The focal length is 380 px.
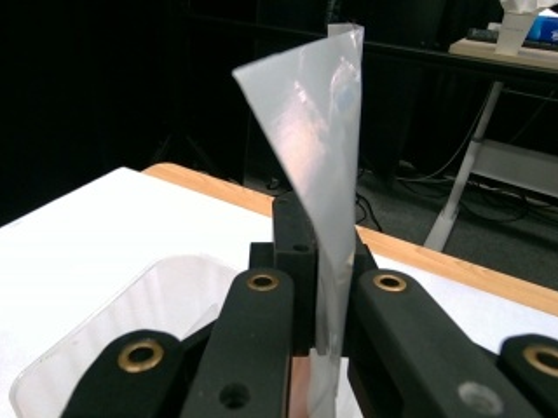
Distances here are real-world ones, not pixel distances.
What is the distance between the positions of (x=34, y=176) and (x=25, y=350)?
3.079 feet

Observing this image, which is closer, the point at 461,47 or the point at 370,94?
the point at 461,47

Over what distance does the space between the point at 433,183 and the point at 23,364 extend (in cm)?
186.8

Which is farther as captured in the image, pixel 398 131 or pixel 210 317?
pixel 398 131

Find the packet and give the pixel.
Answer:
(318, 166)

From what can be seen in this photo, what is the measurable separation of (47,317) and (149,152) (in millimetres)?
1225

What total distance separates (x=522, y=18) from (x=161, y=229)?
3.328 feet

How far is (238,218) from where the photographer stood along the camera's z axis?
445 millimetres

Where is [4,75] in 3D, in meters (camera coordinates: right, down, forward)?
(-0.674, -0.328, 0.909)

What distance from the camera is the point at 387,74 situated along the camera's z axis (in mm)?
1467

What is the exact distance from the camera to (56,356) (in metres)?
0.191

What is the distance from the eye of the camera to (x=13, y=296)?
0.329m

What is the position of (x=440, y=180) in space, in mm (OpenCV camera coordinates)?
(782, -140, 1851)

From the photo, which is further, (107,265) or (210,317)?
(107,265)

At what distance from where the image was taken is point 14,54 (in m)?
0.918

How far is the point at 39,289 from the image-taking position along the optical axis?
1.110ft

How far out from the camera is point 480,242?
1.536 metres

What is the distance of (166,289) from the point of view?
0.253m
